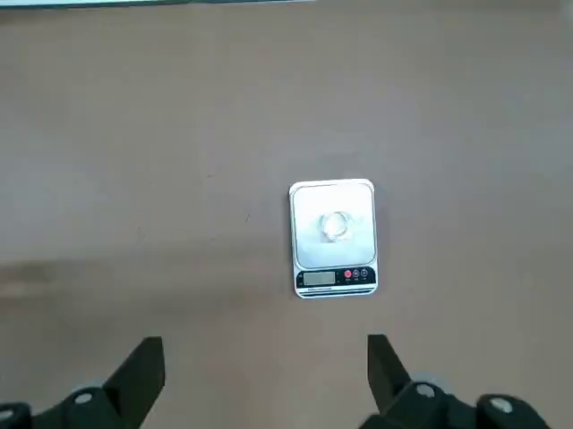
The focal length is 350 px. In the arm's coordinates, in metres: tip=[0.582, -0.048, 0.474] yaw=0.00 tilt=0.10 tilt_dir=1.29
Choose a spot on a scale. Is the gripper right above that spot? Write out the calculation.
Scale: pixel (333, 219)
Where the gripper would land: (277, 240)
Error right in the picture ≈ 0.096 m
Error up in the picture ≈ 0.039 m
Picture right, in the arm's axes = (cos(yaw), sin(yaw)) = (cos(0.00), sin(0.00)) = (1.000, 0.000)
Picture up, in the arm's axes = (-sin(yaw), cos(yaw)) = (0.000, 1.000)
Move = error right × picture right + error up × picture up = 0.096 × (1.000, 0.000) + 0.039 × (0.000, 1.000) = (0.096, 0.039) m
Target = tip + move = (0.582, -0.048) + (0.096, 0.039) = (0.678, -0.009) m
Distance to move = √(0.096² + 0.039²) = 0.104 m
Lined up (within 0.02 m)? 0.104 ≥ 0.02, so no
